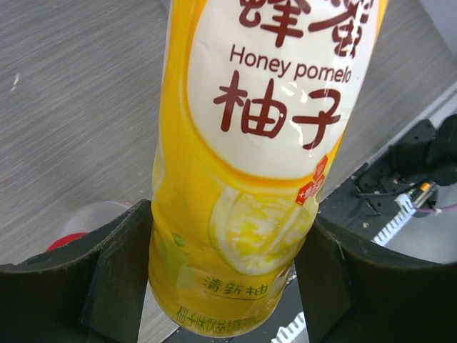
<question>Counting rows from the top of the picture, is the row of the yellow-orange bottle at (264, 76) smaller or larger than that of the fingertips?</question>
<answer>Smaller</answer>
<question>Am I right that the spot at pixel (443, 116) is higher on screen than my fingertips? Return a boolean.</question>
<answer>True</answer>
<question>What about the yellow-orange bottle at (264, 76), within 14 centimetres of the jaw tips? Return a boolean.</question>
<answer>True</answer>
